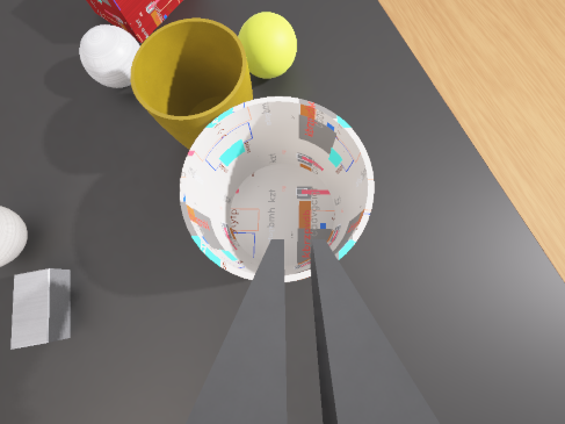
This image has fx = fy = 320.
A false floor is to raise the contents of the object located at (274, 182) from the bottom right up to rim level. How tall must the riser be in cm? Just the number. 8.5
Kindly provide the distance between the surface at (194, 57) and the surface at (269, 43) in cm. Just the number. 6.6
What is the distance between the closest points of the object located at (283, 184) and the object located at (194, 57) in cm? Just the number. 0.4
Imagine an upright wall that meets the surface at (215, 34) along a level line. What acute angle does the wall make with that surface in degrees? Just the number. 1
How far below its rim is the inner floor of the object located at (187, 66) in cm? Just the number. 8.7
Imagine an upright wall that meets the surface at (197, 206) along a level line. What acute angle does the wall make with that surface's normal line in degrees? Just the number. 87
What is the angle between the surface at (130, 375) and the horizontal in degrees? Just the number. 0
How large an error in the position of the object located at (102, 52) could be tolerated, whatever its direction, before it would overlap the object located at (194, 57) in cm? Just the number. 5.6
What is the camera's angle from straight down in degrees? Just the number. 13
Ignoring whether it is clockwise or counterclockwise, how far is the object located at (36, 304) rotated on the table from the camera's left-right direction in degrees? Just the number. 80
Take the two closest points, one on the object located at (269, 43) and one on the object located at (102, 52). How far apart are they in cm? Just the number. 9.7
